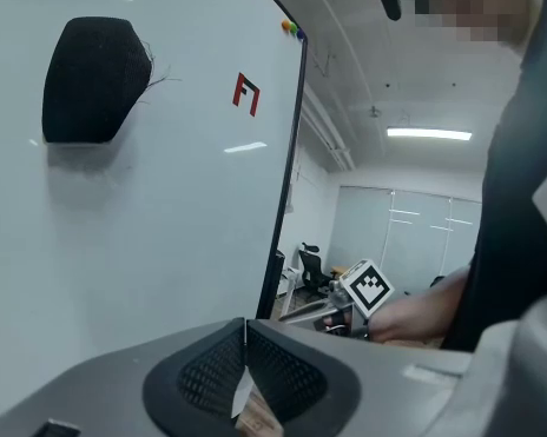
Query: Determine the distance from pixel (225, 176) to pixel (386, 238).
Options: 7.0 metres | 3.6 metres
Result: 3.6 metres
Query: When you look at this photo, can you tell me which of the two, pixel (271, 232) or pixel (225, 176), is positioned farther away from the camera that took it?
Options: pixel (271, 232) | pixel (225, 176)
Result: pixel (271, 232)
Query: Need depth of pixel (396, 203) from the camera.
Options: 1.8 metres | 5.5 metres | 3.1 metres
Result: 3.1 metres
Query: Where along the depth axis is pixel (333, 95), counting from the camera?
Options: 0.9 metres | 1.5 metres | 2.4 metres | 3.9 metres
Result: 2.4 metres
